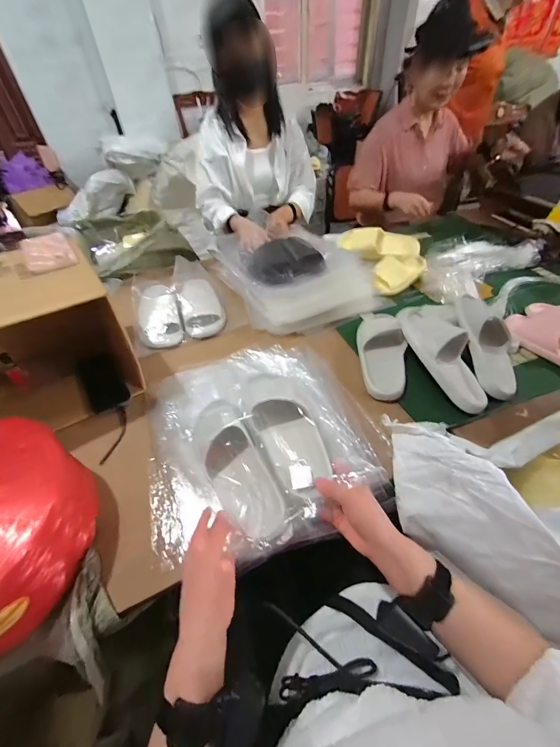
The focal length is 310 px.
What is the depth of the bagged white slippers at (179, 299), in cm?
89.6
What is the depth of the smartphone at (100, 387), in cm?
72.4
